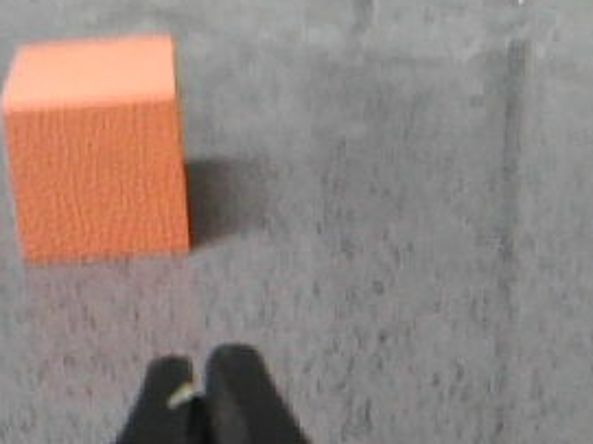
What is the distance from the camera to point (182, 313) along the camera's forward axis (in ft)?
1.142

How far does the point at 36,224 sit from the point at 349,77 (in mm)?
215

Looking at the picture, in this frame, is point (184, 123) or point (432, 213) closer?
point (432, 213)

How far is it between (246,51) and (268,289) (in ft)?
0.807

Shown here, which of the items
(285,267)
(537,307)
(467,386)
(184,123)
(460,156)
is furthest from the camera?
(184,123)

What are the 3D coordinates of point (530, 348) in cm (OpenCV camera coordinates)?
(6.8, 3.7, 32.8)

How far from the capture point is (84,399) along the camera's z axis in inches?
12.18

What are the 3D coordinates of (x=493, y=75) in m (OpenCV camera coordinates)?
(0.095, -0.072, 0.532)

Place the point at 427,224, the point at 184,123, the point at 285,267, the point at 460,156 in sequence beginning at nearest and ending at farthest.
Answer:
the point at 285,267
the point at 427,224
the point at 460,156
the point at 184,123

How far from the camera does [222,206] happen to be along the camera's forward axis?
1.358ft

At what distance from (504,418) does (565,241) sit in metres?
0.102

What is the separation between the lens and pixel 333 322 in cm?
34.2

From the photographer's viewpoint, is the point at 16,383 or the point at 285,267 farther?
the point at 285,267

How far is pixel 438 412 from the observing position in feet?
0.992

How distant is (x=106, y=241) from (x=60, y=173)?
0.100 ft

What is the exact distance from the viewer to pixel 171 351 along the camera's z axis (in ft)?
1.086

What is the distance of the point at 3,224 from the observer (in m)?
0.406

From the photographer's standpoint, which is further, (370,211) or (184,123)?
(184,123)

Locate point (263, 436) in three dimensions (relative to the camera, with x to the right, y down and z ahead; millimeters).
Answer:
(-3, 18, 94)

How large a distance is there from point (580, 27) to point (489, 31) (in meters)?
0.048

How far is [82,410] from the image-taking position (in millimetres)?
305

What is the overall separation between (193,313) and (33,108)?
8.6 cm

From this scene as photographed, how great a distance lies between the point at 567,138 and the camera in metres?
0.460
